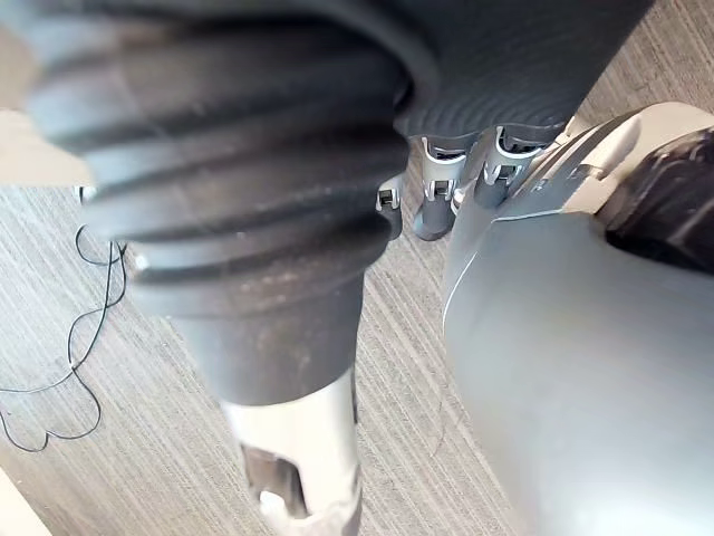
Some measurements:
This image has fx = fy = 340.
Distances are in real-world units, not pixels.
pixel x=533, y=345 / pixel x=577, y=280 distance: 0.02 m
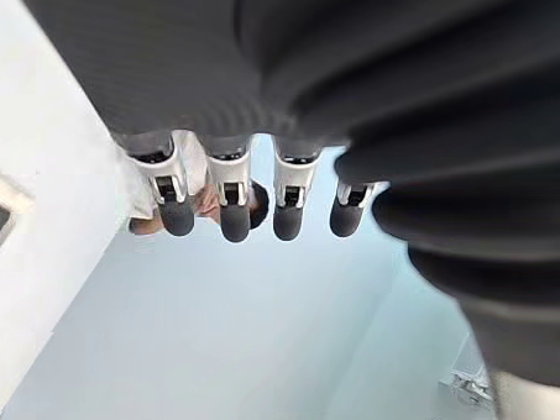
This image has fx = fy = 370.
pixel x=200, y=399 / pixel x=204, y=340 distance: 0.23 m
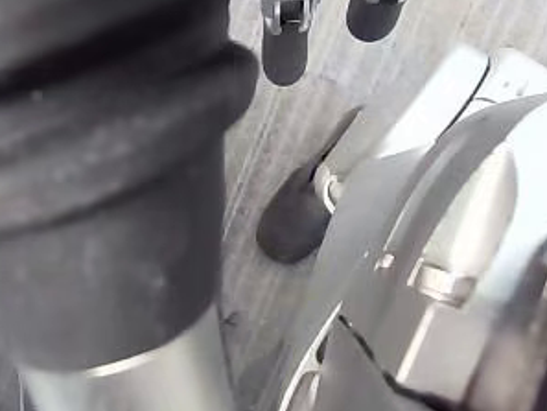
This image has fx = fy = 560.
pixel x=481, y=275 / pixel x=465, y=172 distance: 0.03 m
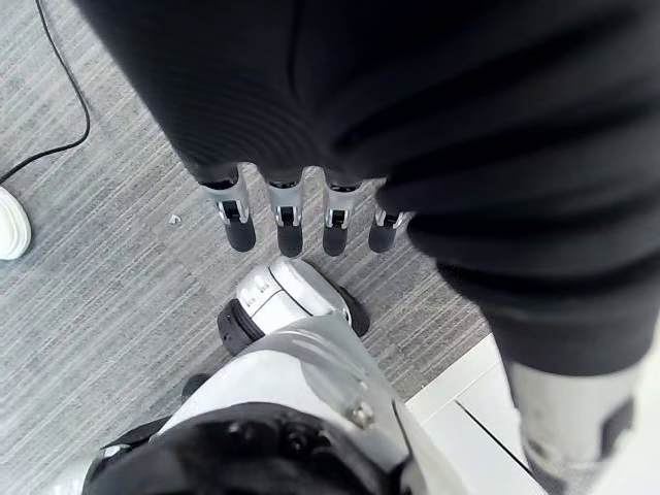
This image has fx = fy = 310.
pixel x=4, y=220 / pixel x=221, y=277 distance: 0.42 m
